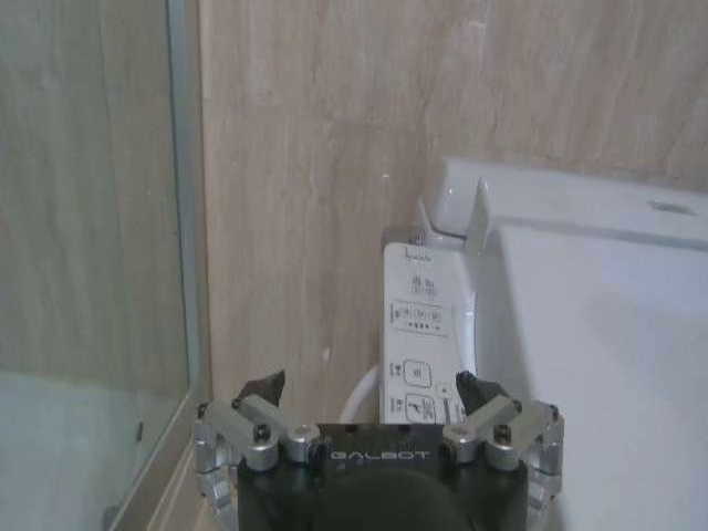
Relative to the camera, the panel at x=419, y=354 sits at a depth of 26.5 centimeters.
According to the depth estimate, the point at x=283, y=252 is 65.0 centimeters from the camera.
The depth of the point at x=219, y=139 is 60.8 centimeters.
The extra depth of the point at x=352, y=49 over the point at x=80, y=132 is 12.5 centimeters.
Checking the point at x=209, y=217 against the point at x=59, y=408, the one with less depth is the point at x=59, y=408.
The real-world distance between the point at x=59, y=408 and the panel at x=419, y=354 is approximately 50.8 centimeters.
